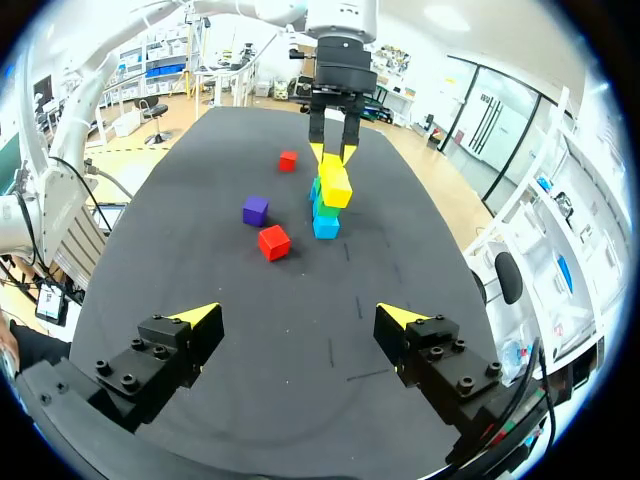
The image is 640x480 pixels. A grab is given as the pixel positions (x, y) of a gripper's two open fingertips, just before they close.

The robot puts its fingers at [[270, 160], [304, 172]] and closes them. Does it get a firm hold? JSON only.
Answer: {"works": true}

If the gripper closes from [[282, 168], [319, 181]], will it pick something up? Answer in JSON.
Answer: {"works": false, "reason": "finger_hits_object"}

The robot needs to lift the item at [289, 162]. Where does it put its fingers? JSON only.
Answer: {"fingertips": [[275, 162], [299, 166]]}

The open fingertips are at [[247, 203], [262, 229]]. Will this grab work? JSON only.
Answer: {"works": true}

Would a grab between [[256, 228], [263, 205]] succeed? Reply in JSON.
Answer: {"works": true}

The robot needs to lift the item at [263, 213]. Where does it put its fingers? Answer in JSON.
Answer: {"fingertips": [[239, 211], [272, 219]]}

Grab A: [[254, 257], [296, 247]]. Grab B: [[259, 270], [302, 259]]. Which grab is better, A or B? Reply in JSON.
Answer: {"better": "A", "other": "slips"}

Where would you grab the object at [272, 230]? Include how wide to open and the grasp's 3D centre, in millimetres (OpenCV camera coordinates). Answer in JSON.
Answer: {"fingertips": [[252, 258], [292, 237]], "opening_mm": 67, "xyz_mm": [-45, 20, 282]}

